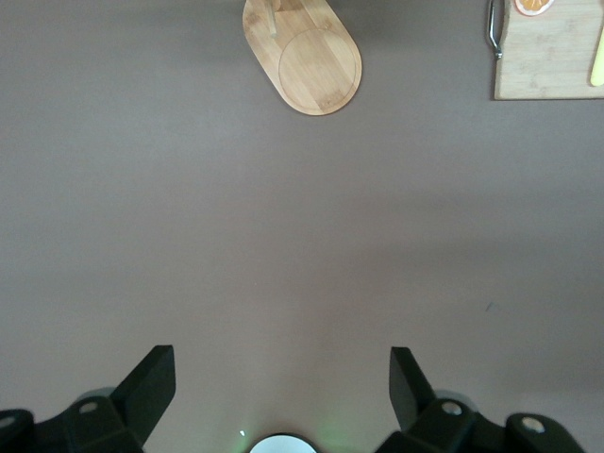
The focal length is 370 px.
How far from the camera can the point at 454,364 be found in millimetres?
671

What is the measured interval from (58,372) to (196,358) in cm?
27.2

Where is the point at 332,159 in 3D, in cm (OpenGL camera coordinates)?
(4.5, 11.7, -60.1)

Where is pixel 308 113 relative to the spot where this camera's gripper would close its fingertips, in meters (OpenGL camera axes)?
(0.015, 0.247, -0.415)

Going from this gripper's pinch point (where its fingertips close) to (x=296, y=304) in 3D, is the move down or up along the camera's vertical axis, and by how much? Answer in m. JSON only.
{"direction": "down", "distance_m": 0.070}

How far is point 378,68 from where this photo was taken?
0.572m

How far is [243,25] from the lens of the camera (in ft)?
1.824

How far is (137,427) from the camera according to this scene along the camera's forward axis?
0.120 meters

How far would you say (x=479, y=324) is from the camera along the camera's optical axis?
65.3 centimetres

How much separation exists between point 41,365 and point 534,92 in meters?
0.985

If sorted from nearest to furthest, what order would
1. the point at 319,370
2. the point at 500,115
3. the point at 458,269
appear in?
the point at 500,115
the point at 458,269
the point at 319,370

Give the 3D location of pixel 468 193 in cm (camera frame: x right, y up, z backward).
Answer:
(27.3, 6.1, -60.8)

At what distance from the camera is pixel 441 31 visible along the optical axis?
0.560m

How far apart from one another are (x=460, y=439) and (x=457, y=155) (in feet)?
1.881

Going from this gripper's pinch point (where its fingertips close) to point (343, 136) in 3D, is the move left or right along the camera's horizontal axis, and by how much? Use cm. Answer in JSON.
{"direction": "right", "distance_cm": 7.4}

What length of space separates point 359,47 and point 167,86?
31.0 cm

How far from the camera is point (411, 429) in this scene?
9.6 centimetres

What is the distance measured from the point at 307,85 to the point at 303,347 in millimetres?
453

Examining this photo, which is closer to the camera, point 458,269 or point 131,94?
point 131,94

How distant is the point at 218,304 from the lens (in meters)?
0.658

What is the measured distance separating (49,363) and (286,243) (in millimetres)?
513

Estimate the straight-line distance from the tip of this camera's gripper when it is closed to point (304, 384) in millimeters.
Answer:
569

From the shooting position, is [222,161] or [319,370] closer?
[222,161]

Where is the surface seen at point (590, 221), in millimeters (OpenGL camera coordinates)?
(482, 16, -612)

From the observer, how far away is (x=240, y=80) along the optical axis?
1.905 ft

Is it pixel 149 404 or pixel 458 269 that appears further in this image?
pixel 458 269

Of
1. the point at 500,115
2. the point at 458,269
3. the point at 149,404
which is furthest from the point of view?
the point at 458,269
